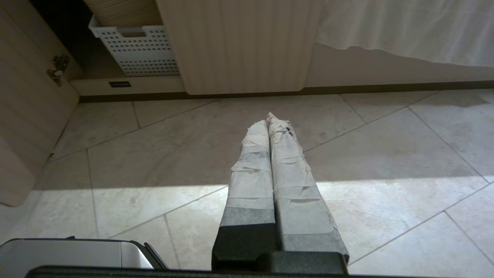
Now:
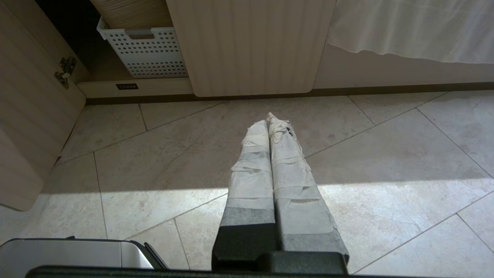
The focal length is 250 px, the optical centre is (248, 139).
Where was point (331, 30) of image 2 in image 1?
[321, 29]
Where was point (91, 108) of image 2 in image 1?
[84, 106]
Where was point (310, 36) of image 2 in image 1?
[299, 35]
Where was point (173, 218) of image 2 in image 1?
[164, 215]
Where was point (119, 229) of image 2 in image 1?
[110, 225]
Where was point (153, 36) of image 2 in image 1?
[144, 34]
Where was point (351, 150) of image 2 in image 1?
[342, 148]
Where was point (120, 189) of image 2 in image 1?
[111, 186]
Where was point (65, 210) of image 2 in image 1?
[57, 206]
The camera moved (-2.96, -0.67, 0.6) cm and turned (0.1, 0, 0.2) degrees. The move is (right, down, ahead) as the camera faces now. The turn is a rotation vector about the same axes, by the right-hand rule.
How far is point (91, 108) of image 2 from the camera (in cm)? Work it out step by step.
Match in image 1: (84, 106)
Lens distortion: small
Without the rotation = (84, 106) rotated by (-0.1, 0, -0.2) degrees = (84, 107)
Disparity in x = 84 - 91 = -7 px, too small to triangulate
Depth by eye ≈ 94.8 cm
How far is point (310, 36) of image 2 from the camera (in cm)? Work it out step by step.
Match in image 1: (299, 35)
Lens distortion: small
Without the rotation = (299, 35) rotated by (-0.1, 0, -0.2) degrees = (299, 35)
Disparity in x = 299 - 310 = -11 px
Pixels from centre = 299 - 248 = 51 px
Depth = (focal length * move right - pixels from centre * move ahead) / disparity = (250 * (-2.96) - 51 * 0.6) / (-11) = (-740 - 30.6) / (-11) = -770.6 / (-11) = 70.1 cm
